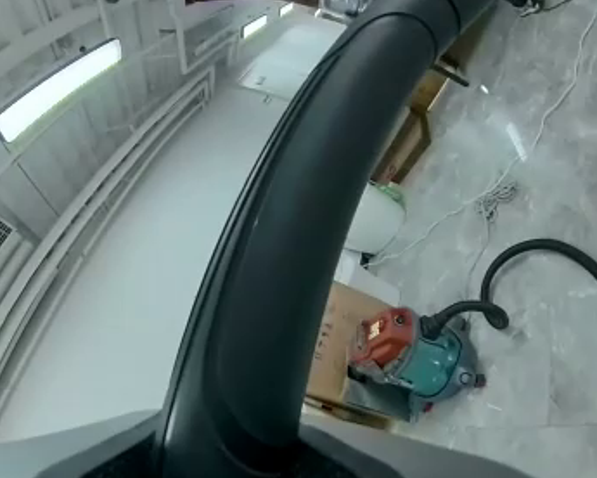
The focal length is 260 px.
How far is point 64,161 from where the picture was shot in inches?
66.26

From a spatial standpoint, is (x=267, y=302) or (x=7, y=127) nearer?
(x=267, y=302)

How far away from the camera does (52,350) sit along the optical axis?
1.387 metres

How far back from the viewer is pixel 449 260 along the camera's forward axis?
1.447m

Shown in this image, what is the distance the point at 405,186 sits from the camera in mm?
2518

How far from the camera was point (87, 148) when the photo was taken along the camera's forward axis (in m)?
1.912

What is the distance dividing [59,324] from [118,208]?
1.294m

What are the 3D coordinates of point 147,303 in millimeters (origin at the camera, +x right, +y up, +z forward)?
(-1220, -520, 1845)

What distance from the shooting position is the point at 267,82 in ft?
13.464

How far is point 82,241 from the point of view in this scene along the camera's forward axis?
1.854 metres

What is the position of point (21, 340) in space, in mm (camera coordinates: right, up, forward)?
(-2269, -794, 1273)

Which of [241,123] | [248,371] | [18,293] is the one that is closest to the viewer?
[248,371]

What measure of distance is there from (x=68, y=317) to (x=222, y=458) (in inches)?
97.89

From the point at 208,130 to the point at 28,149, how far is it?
215.7cm

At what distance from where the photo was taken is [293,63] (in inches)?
185.80

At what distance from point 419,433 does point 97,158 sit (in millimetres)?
3268

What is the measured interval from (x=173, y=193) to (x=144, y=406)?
80.47 inches

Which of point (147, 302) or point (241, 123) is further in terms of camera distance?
point (241, 123)

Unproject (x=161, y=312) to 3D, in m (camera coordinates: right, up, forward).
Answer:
(-1.088, -0.587, 1.842)

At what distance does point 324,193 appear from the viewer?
83 mm

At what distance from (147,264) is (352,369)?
6.107 ft

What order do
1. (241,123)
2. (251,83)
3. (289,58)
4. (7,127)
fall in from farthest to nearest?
(289,58) > (251,83) > (241,123) > (7,127)

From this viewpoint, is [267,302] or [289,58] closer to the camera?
[267,302]
